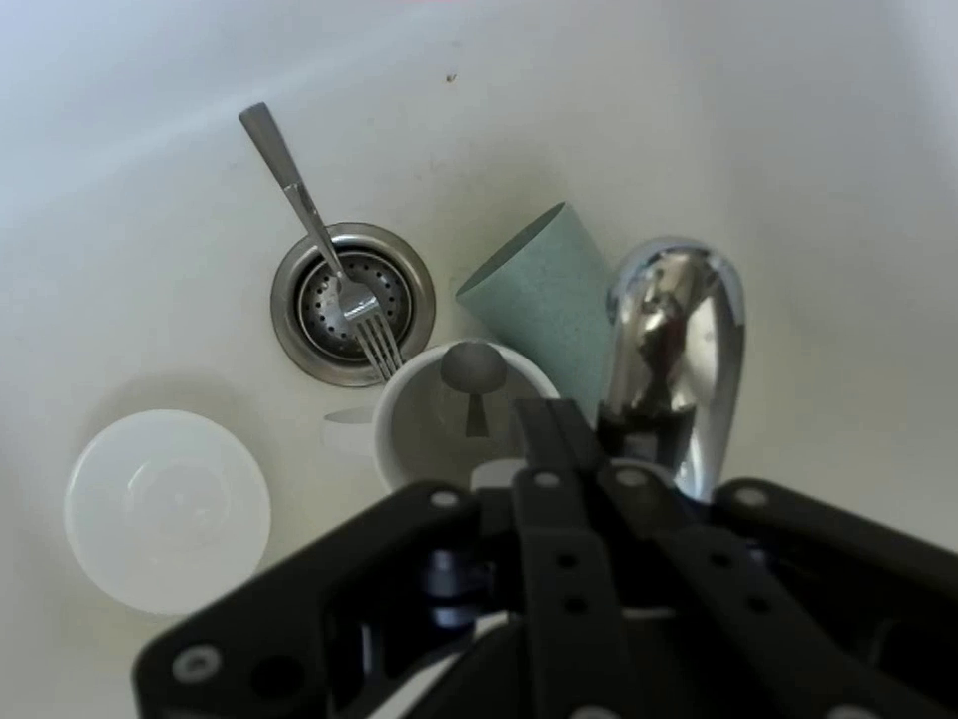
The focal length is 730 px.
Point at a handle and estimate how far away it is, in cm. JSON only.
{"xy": [254, 118], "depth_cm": 48.9}
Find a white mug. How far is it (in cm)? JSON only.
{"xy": [396, 432], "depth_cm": 38.9}
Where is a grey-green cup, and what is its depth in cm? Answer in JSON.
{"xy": [534, 293], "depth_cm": 41.7}
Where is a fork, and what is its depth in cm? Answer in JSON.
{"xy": [360, 308], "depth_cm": 51.1}
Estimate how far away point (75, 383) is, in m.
0.507
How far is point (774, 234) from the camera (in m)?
0.449
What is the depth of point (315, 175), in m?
0.496
